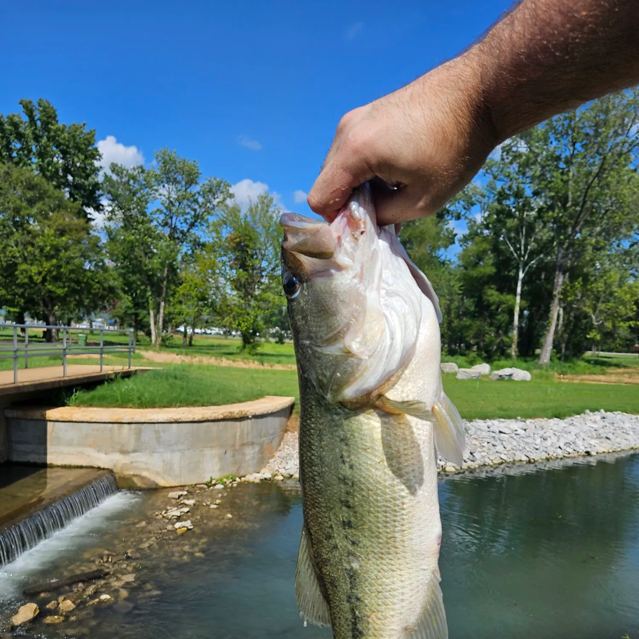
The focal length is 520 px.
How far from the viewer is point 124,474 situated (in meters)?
11.1

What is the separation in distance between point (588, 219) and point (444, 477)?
28.2 meters

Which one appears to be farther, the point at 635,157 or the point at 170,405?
the point at 635,157

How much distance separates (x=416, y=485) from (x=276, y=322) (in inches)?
2842

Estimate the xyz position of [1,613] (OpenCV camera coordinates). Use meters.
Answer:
(-3.90, 3.61, 6.40)

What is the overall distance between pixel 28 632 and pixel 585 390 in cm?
2364

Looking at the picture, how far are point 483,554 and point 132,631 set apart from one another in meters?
5.61

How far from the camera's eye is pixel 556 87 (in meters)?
1.39

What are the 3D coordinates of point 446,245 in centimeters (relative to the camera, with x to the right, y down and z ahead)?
(1109, -648, 4541)

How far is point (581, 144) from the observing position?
108 feet

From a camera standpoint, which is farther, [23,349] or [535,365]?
[535,365]

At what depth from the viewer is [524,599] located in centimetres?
742

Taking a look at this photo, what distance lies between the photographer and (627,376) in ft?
102

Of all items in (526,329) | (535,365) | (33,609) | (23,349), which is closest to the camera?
(33,609)

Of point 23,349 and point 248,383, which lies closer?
point 23,349

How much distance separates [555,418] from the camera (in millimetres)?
17906

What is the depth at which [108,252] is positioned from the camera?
140ft

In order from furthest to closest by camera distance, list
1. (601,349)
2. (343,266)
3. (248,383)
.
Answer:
1. (601,349)
2. (248,383)
3. (343,266)

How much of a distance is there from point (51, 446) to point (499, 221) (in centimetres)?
3559

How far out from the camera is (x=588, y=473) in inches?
548

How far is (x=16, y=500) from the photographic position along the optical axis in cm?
891

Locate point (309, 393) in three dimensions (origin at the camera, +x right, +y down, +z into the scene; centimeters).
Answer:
(-4, 30, 209)

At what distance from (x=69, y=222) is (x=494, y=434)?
3065cm
